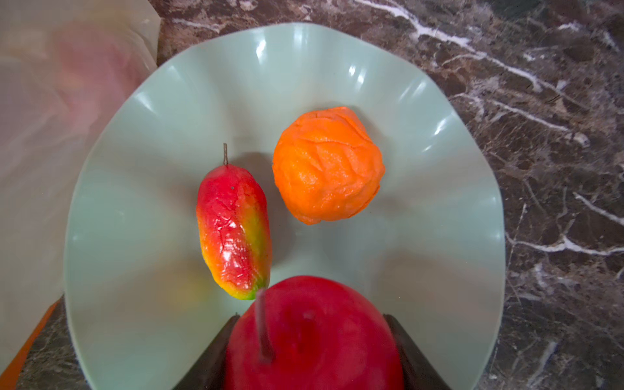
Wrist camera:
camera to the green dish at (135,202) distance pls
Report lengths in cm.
12.0 cm
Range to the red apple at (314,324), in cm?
6.9 cm
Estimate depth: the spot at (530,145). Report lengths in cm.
21.2 cm
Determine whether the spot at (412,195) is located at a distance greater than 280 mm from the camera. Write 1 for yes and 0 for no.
0
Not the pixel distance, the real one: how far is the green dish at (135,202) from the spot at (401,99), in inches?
6.7 in
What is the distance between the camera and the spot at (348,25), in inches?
8.5 in
